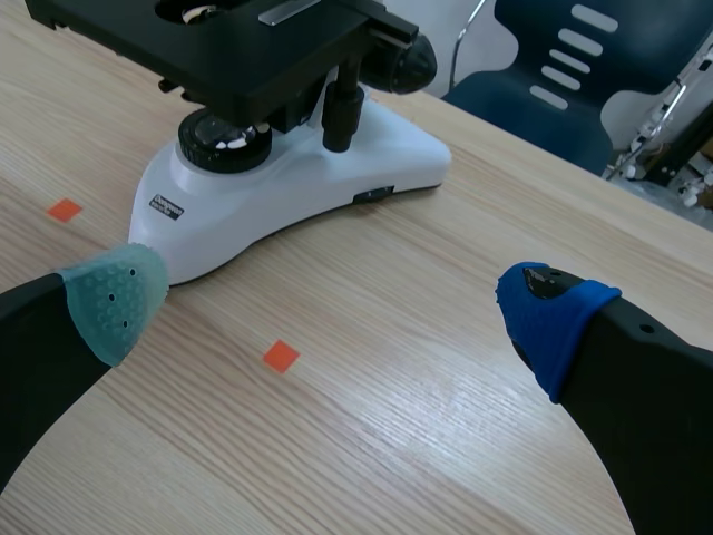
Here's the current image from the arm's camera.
The depth of the surface at <570, 73> is one thousand one hundred thirty-one millimetres.
Between the surface at <442, 508> and the surface at <608, 328>, the distance is two hundred thirty-seven millimetres.
From the viewpoint of this photo, the surface at <608, 328> is eighty-two millimetres away.
